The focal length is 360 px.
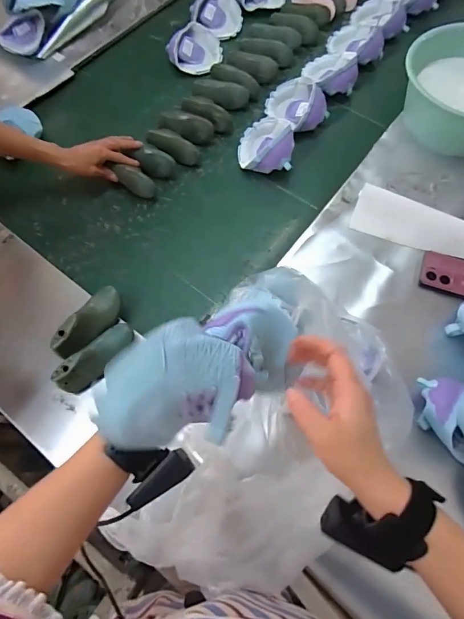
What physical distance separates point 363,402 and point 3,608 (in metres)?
0.313

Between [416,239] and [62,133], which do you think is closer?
[416,239]

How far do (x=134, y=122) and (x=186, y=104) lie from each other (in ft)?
0.540

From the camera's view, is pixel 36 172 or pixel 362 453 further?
pixel 36 172

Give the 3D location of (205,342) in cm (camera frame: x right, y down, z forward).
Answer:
(-2.2, 2.7, 30.0)

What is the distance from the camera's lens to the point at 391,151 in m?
0.825

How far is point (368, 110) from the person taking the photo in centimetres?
109.2

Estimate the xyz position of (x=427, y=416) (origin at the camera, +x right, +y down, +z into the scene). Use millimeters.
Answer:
(291, 160, 540)

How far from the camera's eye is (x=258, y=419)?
57.0 centimetres

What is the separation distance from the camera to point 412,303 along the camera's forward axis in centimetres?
67.3

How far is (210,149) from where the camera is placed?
888 millimetres

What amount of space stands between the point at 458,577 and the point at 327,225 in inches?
24.32

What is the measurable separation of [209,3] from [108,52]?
1.050 ft

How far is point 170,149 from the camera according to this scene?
83.4 centimetres

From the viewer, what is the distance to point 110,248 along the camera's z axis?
0.779 metres

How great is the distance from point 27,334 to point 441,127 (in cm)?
103.5

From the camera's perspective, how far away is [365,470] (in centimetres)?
28.8

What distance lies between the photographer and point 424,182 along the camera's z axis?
2.583ft

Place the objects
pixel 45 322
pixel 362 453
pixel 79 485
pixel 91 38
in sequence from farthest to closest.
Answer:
pixel 91 38, pixel 45 322, pixel 79 485, pixel 362 453

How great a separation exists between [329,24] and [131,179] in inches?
30.49

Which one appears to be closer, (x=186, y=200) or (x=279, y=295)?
(x=279, y=295)

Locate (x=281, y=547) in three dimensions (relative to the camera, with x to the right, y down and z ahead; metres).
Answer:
(0.057, 0.273, 0.416)

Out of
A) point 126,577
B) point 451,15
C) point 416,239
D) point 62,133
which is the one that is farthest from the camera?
point 451,15
